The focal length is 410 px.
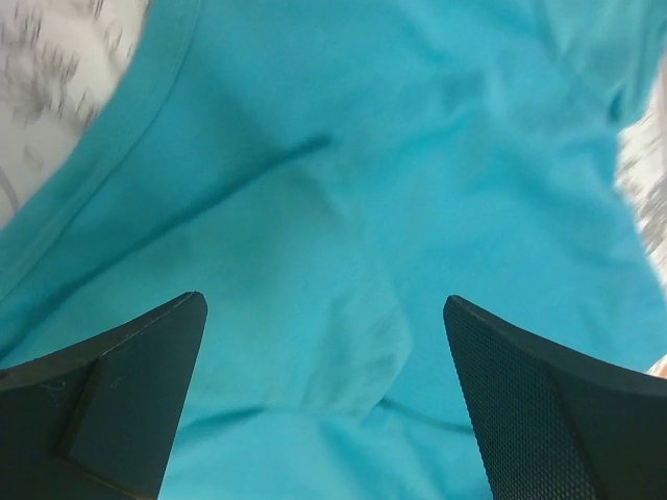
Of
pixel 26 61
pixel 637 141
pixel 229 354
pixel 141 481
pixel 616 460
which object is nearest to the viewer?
pixel 616 460

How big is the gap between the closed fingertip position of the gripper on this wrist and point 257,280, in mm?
50

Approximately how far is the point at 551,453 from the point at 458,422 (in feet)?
0.897

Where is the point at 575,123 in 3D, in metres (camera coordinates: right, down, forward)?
(0.155, -0.081, 0.250)

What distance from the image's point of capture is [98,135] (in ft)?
0.456

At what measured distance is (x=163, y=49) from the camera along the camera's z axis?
0.138 m

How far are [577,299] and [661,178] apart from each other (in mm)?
116

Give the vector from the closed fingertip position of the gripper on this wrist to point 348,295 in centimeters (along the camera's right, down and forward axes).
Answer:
(1.4, 0.4, 7.0)

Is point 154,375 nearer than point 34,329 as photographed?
Yes

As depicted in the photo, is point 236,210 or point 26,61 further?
point 236,210

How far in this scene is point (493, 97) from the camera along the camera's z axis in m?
0.212

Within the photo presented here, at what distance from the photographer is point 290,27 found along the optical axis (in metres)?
0.153

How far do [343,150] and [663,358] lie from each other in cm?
54.7

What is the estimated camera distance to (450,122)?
0.206 metres

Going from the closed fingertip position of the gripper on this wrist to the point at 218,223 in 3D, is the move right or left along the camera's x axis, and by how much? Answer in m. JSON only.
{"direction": "left", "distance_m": 0.043}

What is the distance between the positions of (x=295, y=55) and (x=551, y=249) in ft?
0.761

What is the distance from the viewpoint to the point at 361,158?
0.625ft

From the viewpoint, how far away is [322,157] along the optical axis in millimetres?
181

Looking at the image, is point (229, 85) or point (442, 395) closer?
point (229, 85)

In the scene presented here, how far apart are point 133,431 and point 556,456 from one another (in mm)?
92

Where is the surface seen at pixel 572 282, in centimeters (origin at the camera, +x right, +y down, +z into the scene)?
(19.8, 2.3, 32.4)

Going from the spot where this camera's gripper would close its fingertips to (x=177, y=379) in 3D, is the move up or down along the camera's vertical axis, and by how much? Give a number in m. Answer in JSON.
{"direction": "down", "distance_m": 0.020}

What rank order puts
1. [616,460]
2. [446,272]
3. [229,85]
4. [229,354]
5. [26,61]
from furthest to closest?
[446,272]
[229,354]
[229,85]
[26,61]
[616,460]

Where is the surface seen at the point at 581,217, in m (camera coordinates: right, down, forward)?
(0.185, -0.026, 0.292)

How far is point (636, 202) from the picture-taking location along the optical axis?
323 millimetres

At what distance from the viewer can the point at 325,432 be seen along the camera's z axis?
0.256m

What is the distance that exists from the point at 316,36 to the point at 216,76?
4.3 centimetres
